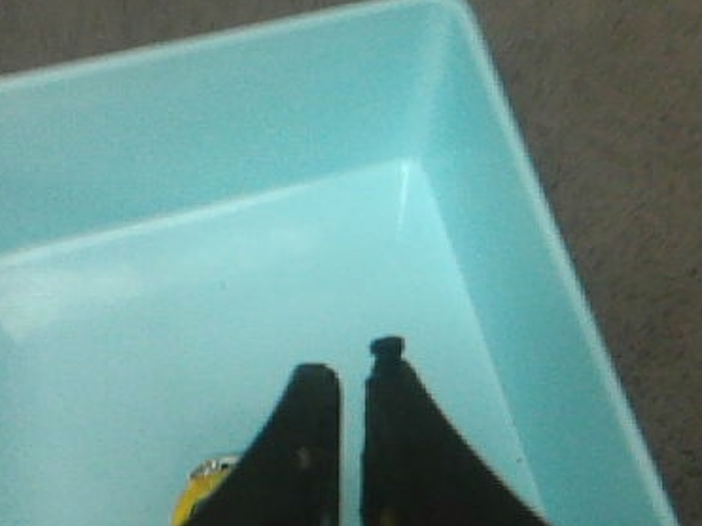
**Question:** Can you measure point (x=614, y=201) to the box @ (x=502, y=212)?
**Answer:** roughly 111 millimeters

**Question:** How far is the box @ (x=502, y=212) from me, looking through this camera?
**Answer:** roughly 336 millimeters

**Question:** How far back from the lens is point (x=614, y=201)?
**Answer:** roughly 425 millimeters

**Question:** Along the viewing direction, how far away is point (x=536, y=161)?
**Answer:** roughly 433 millimeters

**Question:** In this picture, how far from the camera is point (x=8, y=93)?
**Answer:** roughly 314 millimeters

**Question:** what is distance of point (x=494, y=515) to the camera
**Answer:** roughly 77 millimeters

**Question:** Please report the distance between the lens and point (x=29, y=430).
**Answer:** roughly 370 millimeters

